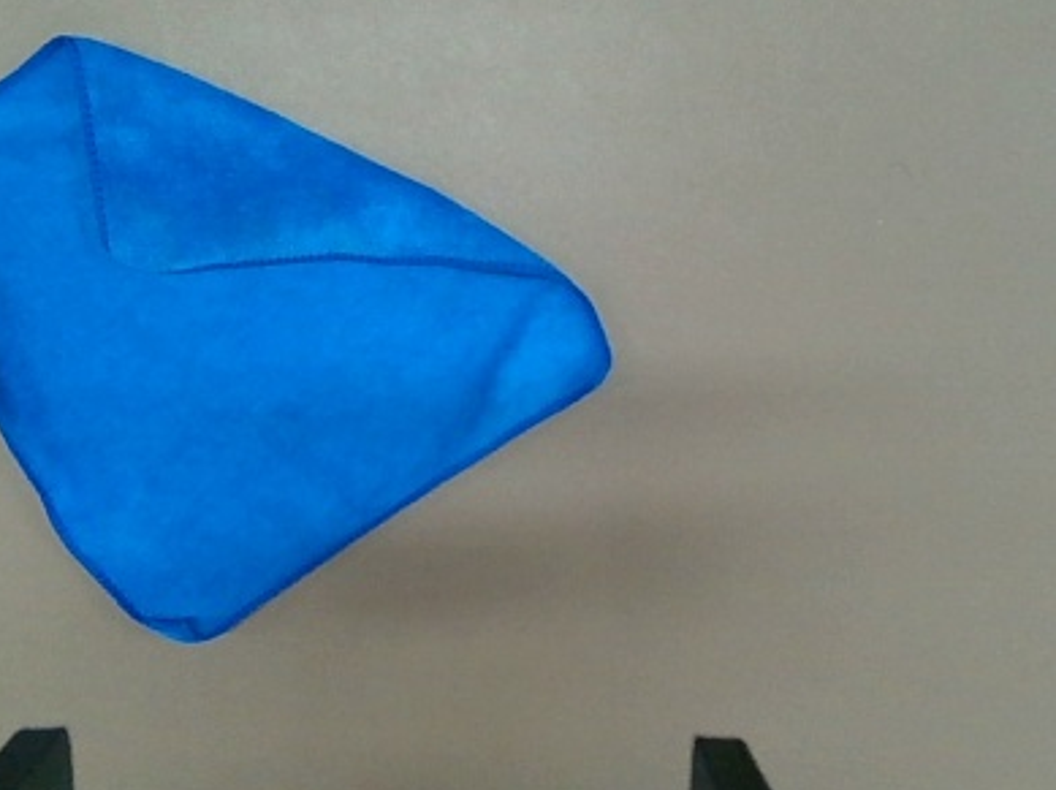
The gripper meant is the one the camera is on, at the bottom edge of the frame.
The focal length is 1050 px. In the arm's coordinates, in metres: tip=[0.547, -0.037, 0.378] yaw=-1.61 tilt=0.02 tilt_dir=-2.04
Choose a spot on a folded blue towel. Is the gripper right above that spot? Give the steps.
Folded blue towel: at (226, 354)
Going straight down, the gripper lands at: (417, 399)
Offset right in the image ≈ -0.097 m
Offset up in the image ≈ 0.025 m
Image right, in the arm's axes = (cos(yaw), sin(yaw)) = (cos(-1.61), sin(-1.61)) = (-0.039, -0.999)
Image up, in the arm's axes = (-sin(yaw), cos(yaw)) = (0.999, -0.039)
Move = offset right · image right + offset up · image up = -0.097 · (-0.039, -0.999) + 0.025 · (0.999, -0.039) = (0.029, 0.096) m
New position = tip + move = (0.547, -0.037) + (0.029, 0.096) = (0.576, 0.059) m
Distance to move = √(0.029² + 0.096²) = 0.100 m
Lined up (within 0.02 m)? 0.100 ≥ 0.02, so no
